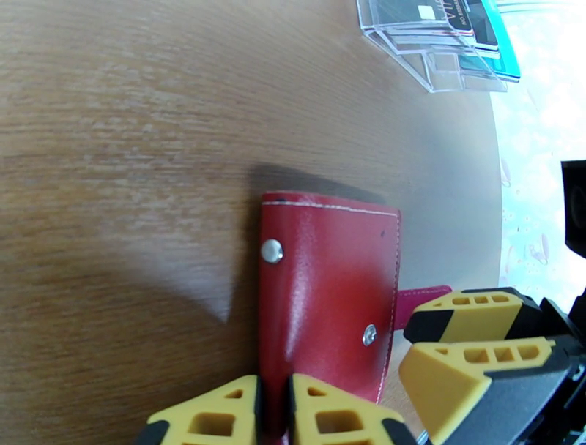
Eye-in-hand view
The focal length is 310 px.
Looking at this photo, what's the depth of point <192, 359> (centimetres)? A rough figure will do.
Estimated at 8 centimetres.
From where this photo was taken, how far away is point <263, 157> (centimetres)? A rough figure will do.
Maybe 9 centimetres.
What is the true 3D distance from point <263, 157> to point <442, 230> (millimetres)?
The distance is about 160 millimetres.
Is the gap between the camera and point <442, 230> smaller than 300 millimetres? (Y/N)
Y
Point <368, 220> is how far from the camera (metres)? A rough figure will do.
Approximately 0.10 metres.
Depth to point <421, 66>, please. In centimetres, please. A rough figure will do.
17 centimetres.
